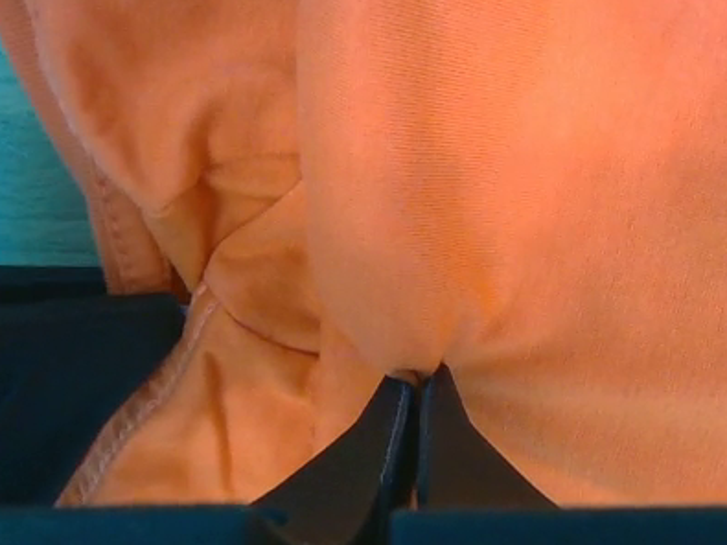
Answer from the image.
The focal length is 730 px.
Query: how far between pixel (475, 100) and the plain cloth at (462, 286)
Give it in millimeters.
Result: 33 millimeters.
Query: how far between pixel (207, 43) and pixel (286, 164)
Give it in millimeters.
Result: 26 millimeters.
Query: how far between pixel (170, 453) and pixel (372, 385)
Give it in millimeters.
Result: 54 millimeters.
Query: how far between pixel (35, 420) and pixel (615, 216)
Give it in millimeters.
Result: 116 millimeters.
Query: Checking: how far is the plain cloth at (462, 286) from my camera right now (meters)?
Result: 0.130 meters.
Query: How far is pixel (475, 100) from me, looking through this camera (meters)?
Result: 0.121 meters.
